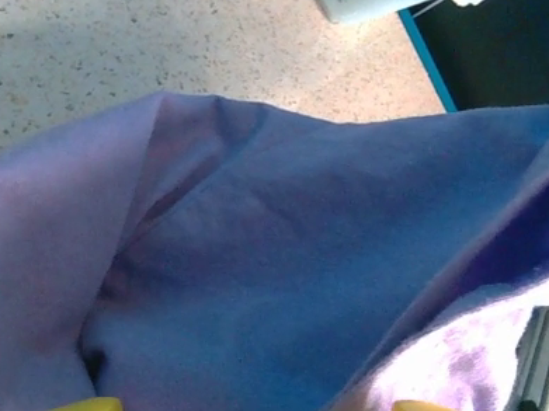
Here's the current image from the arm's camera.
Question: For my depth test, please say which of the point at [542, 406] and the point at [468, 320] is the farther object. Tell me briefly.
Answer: That would be the point at [542, 406].

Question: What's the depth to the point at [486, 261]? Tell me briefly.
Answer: Close to 10.0 cm.

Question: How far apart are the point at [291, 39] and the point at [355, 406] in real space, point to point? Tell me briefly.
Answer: 36.4 cm or so.

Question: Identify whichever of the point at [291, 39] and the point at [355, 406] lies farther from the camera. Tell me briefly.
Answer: The point at [291, 39], I'd say.

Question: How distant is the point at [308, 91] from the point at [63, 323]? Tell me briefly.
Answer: Roughly 29.7 cm.

